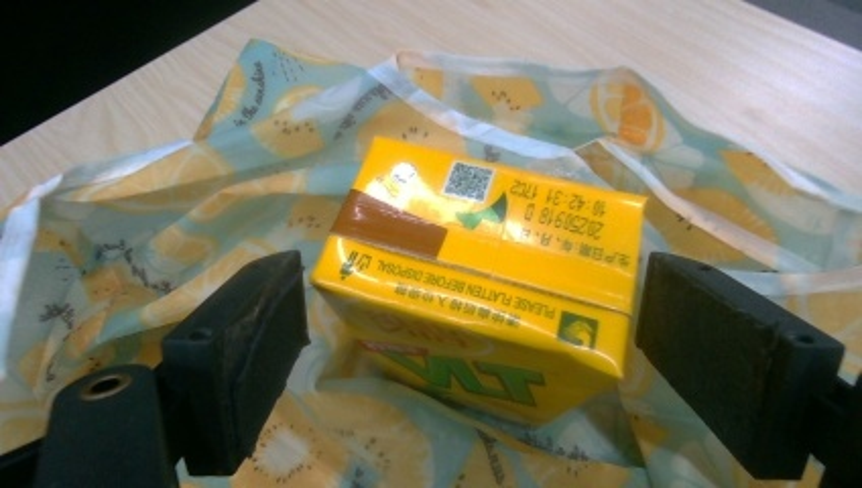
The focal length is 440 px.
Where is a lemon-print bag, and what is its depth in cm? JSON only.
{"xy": [133, 232], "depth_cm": 15.9}
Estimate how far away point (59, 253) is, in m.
0.15
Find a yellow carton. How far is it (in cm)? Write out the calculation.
Position in the image: (474, 273)
Opposite edges: (324, 250), (629, 320)
Span in the image = √((629 − 324)² + (320 − 250)²) = 313 px
Actual span ≈ 6.2 cm
Distance = focal length × actual span ÷ span in the image = 440 × 6.2 ÷ 313 = 8.7 cm
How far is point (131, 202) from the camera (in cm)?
15.5
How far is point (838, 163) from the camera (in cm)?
21.8
